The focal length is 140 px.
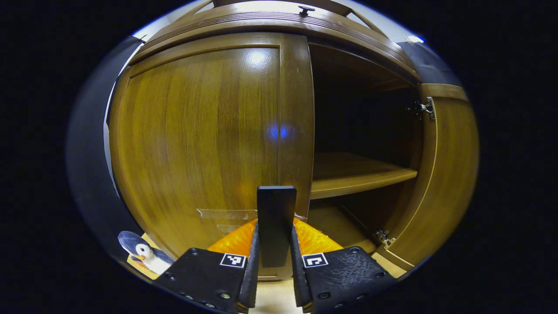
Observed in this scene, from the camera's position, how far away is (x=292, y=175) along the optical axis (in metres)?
0.134

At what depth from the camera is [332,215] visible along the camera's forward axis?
0.458m

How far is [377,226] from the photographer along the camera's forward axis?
27.9 centimetres

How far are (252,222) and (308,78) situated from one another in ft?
0.560

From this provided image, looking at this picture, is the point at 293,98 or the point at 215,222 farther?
the point at 215,222

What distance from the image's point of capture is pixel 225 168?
0.127m

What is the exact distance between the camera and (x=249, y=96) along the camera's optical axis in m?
0.109

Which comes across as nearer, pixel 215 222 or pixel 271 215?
pixel 271 215

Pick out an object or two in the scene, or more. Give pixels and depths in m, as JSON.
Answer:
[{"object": "brown wooden double-door shoe cabinet", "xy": [204, 127], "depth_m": 0.113}]

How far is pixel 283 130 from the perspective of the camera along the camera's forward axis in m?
0.122

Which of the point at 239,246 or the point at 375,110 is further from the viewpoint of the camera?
the point at 375,110

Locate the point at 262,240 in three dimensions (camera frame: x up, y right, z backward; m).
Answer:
(-0.091, -0.015, -0.114)

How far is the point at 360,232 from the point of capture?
13.19 inches

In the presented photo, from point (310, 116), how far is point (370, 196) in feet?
1.257

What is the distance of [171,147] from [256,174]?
0.301ft

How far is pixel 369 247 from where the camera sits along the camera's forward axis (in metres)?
0.257

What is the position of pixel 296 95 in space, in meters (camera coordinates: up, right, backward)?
(0.065, 0.017, -0.114)

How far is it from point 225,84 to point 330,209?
559 mm
